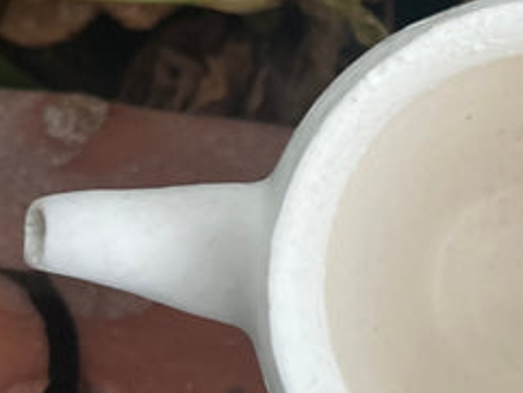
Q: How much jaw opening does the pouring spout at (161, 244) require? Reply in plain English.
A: For the pouring spout at (161, 244), the width is 15 millimetres.
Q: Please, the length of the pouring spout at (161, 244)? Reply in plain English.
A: Based on the photo, the length of the pouring spout at (161, 244) is estimated at 32 millimetres.
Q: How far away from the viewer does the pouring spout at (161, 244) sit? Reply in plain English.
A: In camera coordinates, the pouring spout at (161, 244) has a depth of 286 millimetres.
